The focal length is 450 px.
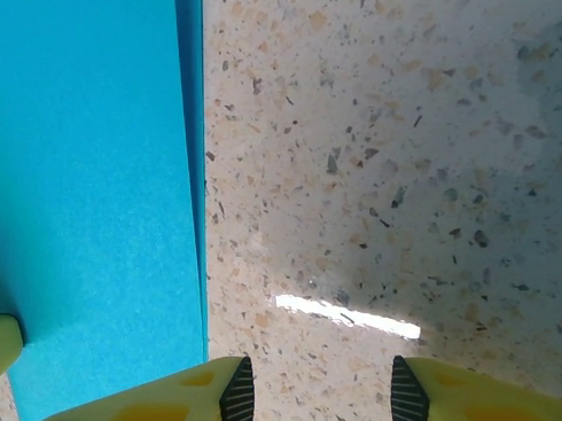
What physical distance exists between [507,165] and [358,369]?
2.35 inches

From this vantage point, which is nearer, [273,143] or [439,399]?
[439,399]

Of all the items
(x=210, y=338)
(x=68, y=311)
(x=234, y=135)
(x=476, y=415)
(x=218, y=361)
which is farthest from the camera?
(x=68, y=311)

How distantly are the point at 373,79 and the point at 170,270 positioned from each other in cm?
8.0

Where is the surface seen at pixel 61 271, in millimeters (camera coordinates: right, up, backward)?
(-71, -20, -151)

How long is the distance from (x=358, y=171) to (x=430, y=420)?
0.050 m

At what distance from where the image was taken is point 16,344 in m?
0.160

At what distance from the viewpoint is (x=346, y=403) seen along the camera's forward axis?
4.41 inches

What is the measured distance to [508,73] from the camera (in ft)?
0.243

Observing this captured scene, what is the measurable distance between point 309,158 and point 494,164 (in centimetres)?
3.9

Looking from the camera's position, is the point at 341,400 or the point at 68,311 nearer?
the point at 341,400

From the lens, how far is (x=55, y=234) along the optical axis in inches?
5.78

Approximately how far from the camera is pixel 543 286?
0.079 m

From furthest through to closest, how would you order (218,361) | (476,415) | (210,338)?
(210,338) → (218,361) → (476,415)

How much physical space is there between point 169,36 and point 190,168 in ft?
0.108

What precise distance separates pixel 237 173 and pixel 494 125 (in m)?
0.061

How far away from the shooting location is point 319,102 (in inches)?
3.76

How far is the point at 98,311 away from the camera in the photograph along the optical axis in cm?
15.0

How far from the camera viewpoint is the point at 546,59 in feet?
0.231

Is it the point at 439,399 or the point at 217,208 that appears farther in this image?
the point at 217,208

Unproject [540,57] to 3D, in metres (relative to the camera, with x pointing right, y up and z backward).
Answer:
(0.043, 0.025, -0.071)

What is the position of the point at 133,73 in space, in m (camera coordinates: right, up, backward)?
(-0.038, 0.035, -0.120)

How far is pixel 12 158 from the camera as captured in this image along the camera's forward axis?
0.476 feet
